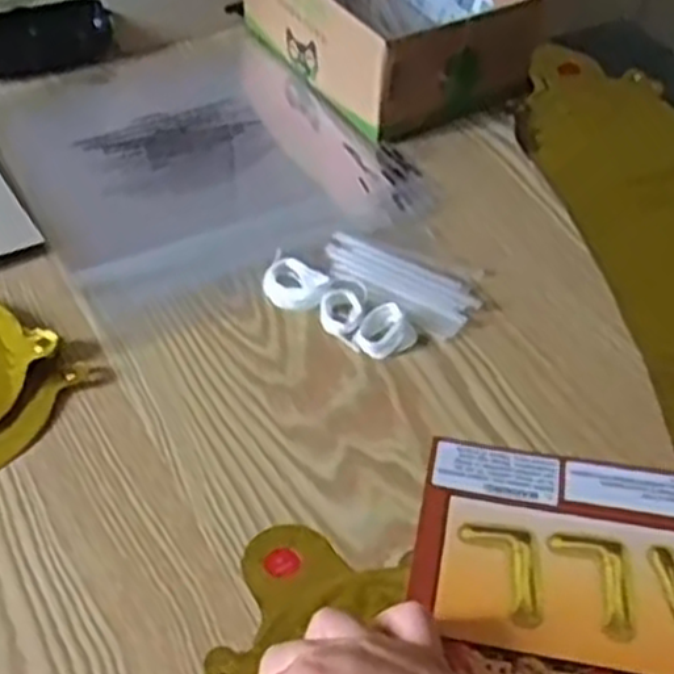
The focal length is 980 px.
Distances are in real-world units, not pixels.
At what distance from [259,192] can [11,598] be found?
30.5 centimetres

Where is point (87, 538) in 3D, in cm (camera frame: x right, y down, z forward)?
(-10.9, 8.8, 42.4)

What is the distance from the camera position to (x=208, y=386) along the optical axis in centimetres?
49.2

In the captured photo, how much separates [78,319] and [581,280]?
0.277m

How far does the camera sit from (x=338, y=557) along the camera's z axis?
0.419 meters

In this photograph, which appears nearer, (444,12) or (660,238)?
(660,238)

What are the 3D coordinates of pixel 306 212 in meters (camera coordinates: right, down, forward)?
(-0.018, -0.075, 0.599)

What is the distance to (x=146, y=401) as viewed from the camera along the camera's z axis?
1.587 ft

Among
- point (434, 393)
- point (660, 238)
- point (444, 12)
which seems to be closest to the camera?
point (434, 393)

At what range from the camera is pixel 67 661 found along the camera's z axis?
382 millimetres

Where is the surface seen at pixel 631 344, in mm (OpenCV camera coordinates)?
(153, 4, 516)

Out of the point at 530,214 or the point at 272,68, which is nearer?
the point at 530,214

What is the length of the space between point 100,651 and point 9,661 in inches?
1.41

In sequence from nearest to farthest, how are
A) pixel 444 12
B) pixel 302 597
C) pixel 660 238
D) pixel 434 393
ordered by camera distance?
pixel 302 597
pixel 434 393
pixel 660 238
pixel 444 12

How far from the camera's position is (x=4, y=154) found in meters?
0.624

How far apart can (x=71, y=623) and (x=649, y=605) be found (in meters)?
0.240

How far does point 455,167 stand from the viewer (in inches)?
24.72

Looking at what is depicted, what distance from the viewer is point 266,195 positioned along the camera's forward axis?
0.615 meters

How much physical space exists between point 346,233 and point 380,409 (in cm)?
13.2

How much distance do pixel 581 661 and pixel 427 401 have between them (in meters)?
0.153

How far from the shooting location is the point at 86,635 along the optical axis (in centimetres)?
39.1

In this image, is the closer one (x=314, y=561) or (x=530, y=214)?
(x=314, y=561)

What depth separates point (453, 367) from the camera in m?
0.507
